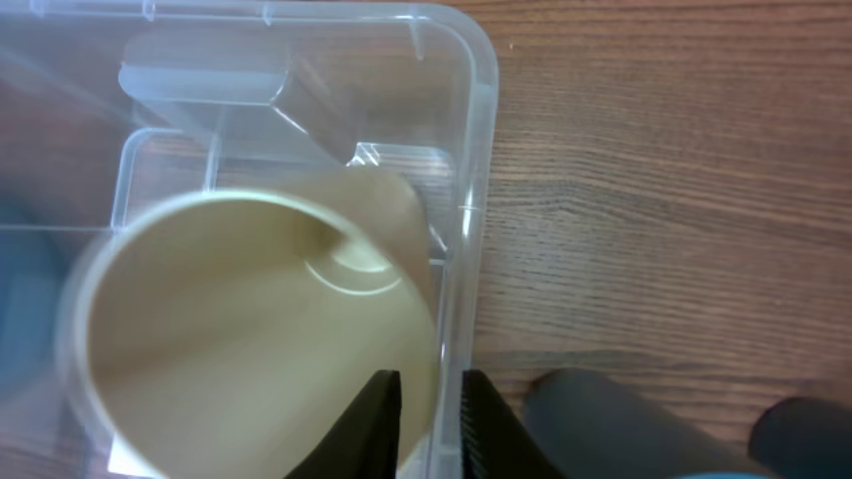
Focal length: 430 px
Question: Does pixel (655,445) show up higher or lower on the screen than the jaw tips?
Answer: Pixel (655,445) is lower in the camera image.

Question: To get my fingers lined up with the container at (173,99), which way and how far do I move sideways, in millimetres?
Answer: 127 mm to the left to line up with the container at (173,99).

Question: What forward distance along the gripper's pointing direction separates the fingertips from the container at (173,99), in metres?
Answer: Looks like 0.154 m.

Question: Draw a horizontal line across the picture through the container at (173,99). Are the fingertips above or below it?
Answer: The fingertips appear below the container at (173,99) in the picture.

